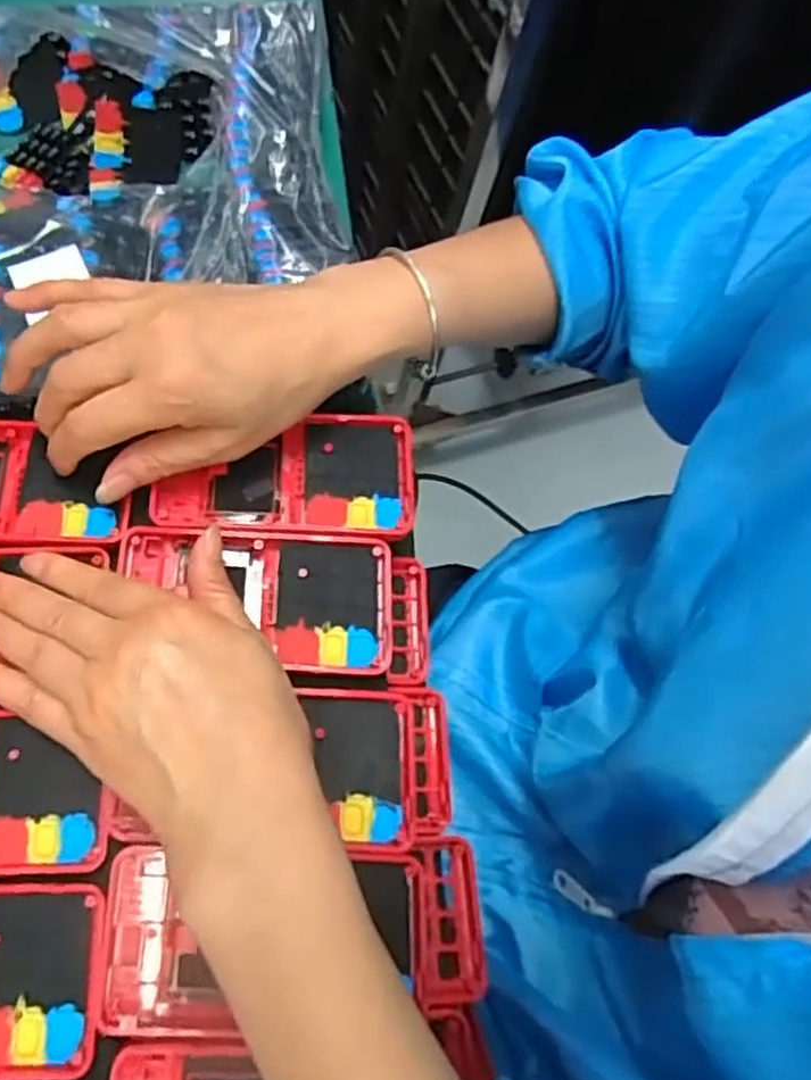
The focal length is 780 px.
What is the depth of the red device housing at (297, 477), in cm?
37.8
